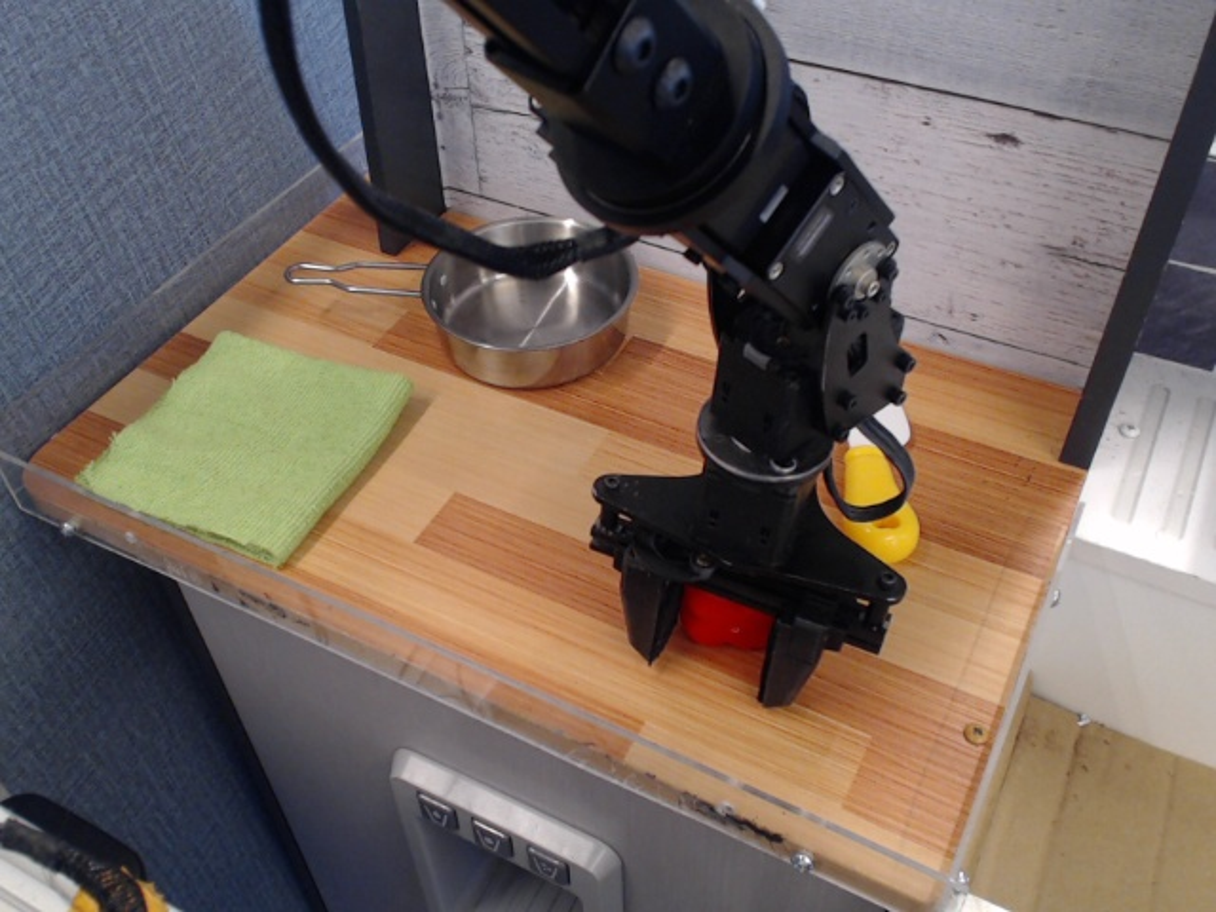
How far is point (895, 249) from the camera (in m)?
0.29
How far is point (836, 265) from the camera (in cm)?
26.8
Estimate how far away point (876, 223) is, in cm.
27.1
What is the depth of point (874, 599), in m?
0.35
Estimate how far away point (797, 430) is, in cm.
31.5
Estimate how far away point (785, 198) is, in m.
0.25
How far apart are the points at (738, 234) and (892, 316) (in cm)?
6.9
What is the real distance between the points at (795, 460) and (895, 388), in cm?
3.5
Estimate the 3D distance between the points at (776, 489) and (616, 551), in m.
0.08
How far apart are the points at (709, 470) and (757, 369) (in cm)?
4.2
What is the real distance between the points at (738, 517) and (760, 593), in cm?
3.9
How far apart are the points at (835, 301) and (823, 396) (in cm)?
3.2
